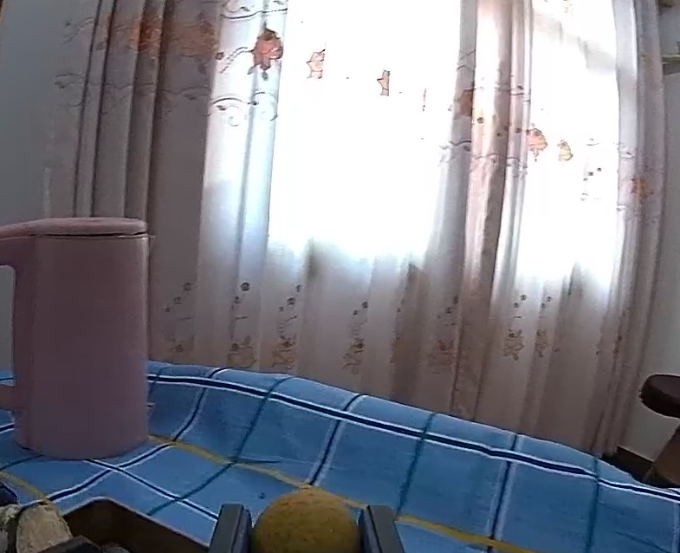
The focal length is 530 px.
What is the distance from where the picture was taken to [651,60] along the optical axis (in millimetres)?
2039

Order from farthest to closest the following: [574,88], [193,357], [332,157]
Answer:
[574,88]
[332,157]
[193,357]

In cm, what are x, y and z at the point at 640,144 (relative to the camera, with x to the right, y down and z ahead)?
(131.2, -63.8, 203.3)

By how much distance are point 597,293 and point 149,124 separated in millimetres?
1727

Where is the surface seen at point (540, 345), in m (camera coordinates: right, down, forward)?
(0.720, 0.223, 1.807)

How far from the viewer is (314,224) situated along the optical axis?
4.265ft

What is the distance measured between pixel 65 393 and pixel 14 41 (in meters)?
0.89

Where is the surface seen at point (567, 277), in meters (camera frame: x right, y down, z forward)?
(0.868, -0.024, 1.908)

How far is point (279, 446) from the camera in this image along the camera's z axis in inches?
17.69

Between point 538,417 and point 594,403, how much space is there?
15.73 inches

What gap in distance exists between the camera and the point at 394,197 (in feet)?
4.51

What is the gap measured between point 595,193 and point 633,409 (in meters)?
1.01

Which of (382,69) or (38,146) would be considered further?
(382,69)

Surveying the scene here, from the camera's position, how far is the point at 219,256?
44.71 inches

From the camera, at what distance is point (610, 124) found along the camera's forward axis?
1907 millimetres

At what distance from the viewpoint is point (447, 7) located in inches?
54.01

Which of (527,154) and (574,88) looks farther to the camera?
(574,88)

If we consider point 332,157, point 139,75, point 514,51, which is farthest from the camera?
point 514,51

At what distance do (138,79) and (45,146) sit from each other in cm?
23.1

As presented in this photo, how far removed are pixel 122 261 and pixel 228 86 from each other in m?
0.80

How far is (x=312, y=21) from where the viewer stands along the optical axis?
1.19 metres

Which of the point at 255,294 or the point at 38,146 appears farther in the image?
the point at 255,294

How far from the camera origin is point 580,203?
188.6 cm
